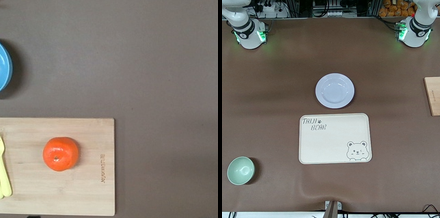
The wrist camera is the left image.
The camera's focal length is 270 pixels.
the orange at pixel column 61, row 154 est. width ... 7.8cm
